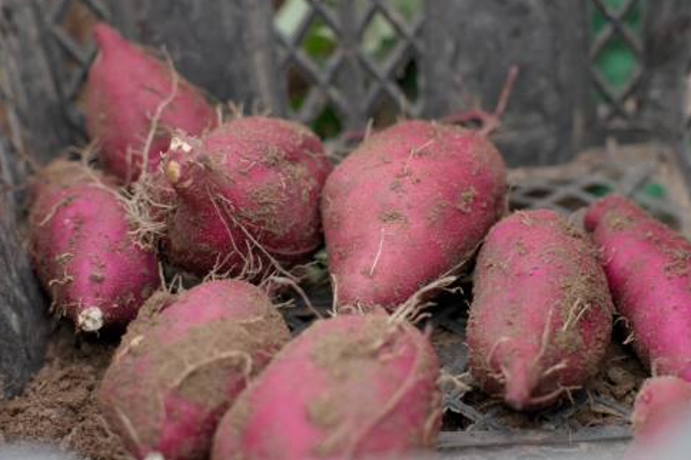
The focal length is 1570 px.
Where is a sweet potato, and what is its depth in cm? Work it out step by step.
Position in the image: (537, 310)
Edges: (530, 409), (544, 210)
Span in the image = √((544 - 530)² + (409 - 210)²) = 199 px
Real span ≈ 11.5 cm
Distance from the camera = focal length × real span / span in the image = 1570 × 11.5 / 199 = 90.7 cm
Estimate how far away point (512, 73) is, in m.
1.129
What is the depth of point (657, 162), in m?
1.181
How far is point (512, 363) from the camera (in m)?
0.879
